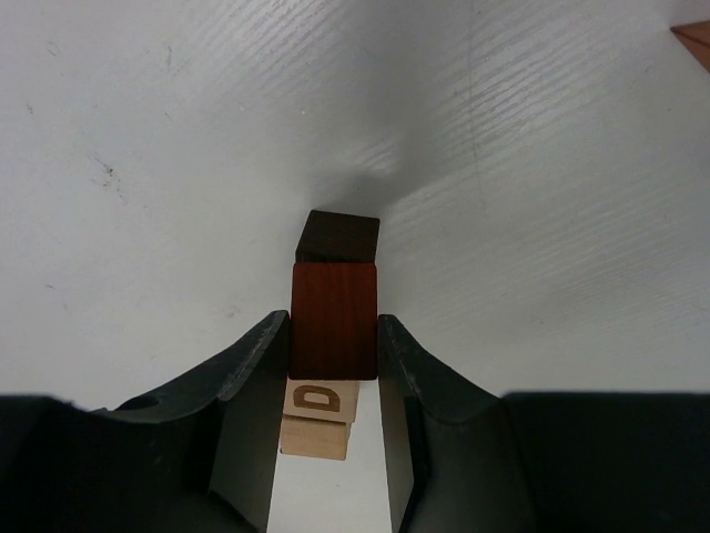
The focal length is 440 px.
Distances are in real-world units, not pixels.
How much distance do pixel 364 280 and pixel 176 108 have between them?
94 millimetres

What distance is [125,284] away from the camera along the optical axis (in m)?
0.224

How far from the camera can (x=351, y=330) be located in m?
0.142

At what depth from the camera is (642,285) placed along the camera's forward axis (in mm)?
185

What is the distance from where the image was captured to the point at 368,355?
0.141m

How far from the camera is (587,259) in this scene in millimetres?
180

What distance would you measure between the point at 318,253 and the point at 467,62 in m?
0.079

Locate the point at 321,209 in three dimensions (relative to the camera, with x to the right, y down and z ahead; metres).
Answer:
(-0.012, -0.027, 0.180)

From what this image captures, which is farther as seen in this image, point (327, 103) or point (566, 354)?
point (566, 354)

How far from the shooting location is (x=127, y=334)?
0.825 feet

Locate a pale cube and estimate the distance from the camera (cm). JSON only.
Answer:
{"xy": [316, 398], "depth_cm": 16.2}

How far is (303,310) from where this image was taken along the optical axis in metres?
0.143

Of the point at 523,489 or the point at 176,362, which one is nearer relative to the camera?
the point at 523,489

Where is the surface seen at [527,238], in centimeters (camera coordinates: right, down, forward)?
(7.2, -1.5, 17.7)

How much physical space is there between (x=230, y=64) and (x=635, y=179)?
0.149 m

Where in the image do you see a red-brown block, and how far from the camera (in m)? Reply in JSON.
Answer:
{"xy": [333, 299], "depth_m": 0.144}

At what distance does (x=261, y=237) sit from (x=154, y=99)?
67 mm

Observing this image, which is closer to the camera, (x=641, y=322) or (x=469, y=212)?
(x=469, y=212)

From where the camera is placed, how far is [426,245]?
0.186 meters
